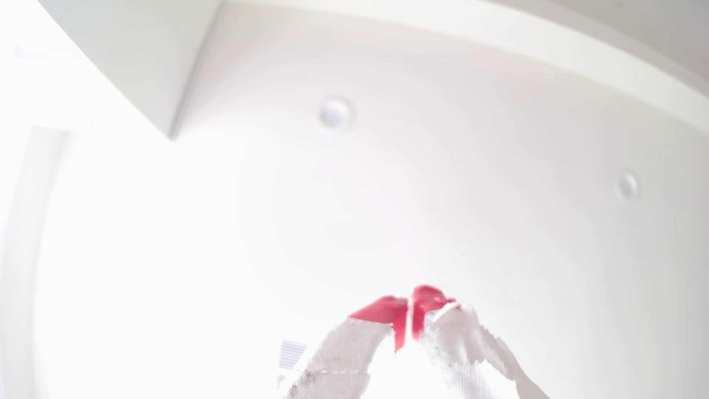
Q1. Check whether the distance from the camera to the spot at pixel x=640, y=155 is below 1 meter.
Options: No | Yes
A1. Yes

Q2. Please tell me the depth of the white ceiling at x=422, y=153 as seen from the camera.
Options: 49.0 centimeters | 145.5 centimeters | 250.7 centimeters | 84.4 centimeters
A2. 49.0 centimeters

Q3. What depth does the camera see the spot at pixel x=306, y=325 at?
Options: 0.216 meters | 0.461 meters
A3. 0.461 meters

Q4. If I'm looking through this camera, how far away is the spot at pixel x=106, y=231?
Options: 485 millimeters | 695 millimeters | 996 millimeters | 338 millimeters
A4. 485 millimeters

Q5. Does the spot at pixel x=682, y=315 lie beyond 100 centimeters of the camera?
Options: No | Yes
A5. No

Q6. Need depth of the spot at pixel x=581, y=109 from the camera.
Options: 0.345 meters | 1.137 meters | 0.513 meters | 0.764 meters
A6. 0.513 meters

